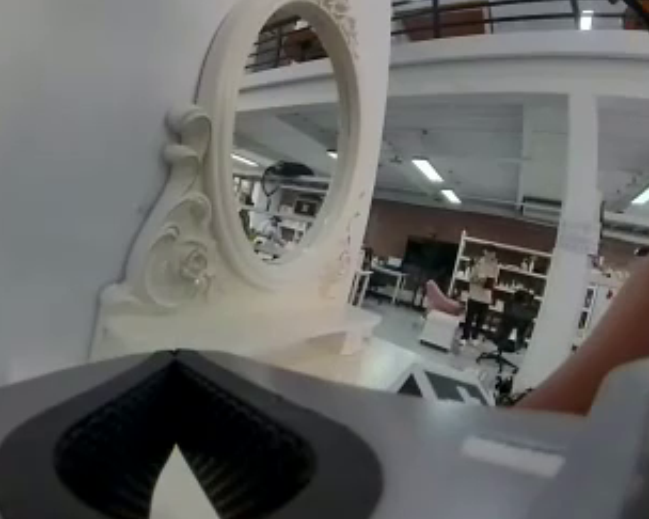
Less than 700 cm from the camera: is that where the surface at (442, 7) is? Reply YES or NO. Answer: YES
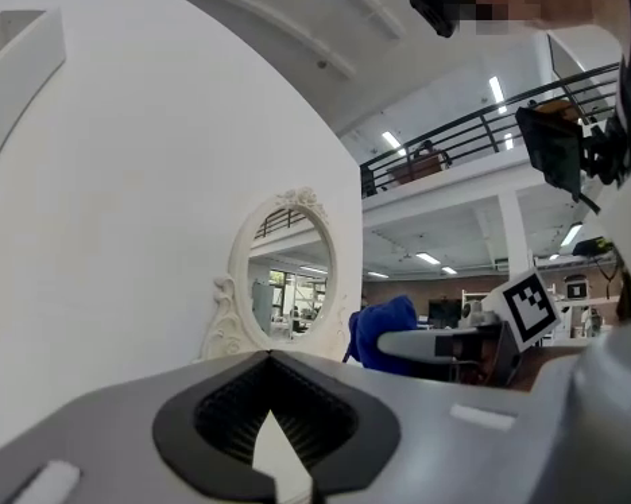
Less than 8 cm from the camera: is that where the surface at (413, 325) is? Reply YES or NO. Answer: NO
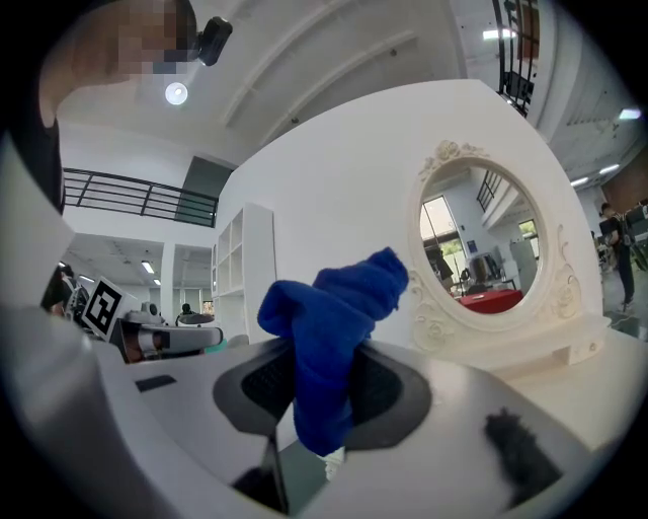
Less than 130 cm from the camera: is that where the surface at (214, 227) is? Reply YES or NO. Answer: NO
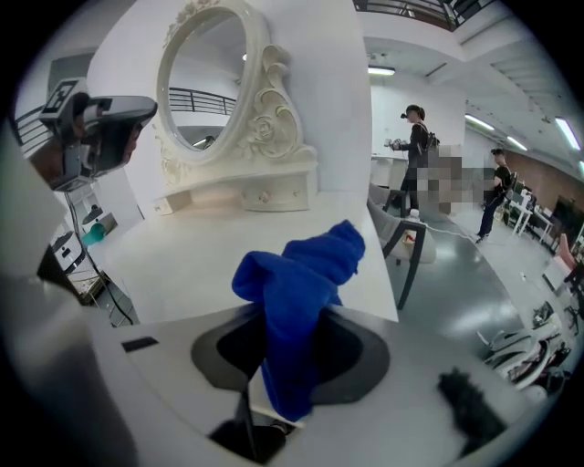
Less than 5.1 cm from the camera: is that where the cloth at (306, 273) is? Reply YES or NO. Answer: NO
